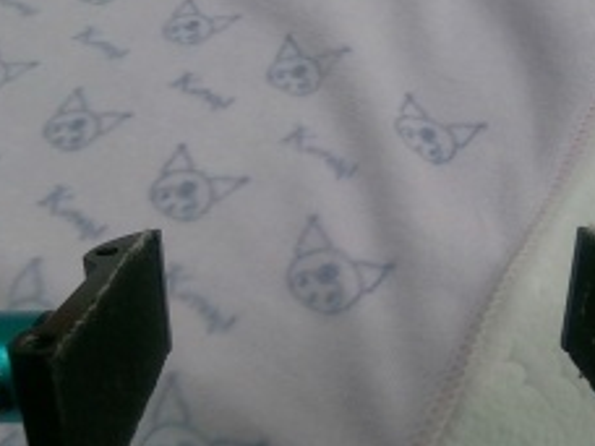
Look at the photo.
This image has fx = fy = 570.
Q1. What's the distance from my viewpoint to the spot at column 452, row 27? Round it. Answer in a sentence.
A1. The camera is separated from the spot at column 452, row 27 by 21 cm.

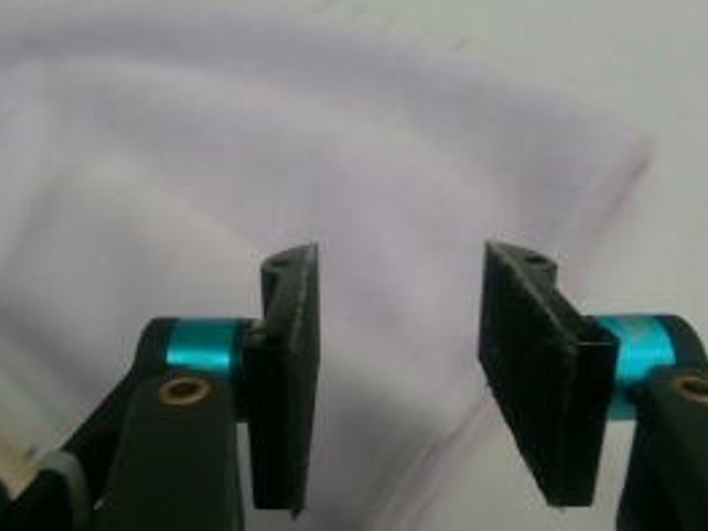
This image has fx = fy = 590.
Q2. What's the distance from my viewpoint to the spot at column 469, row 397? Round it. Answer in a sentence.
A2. The camera is separated from the spot at column 469, row 397 by 16 cm.

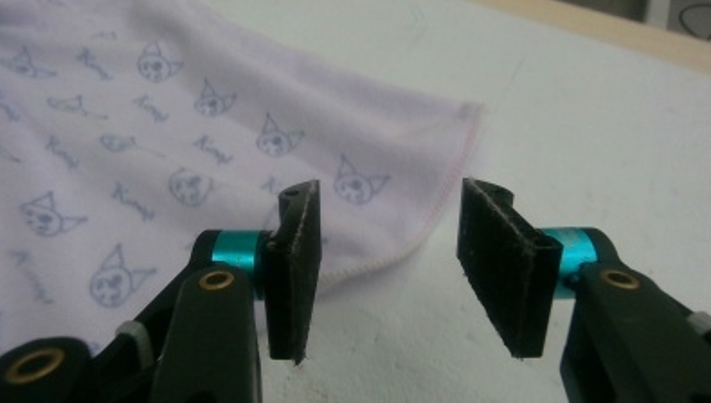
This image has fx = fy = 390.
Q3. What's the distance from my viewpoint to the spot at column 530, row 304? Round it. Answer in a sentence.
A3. The camera is separated from the spot at column 530, row 304 by 7 cm.

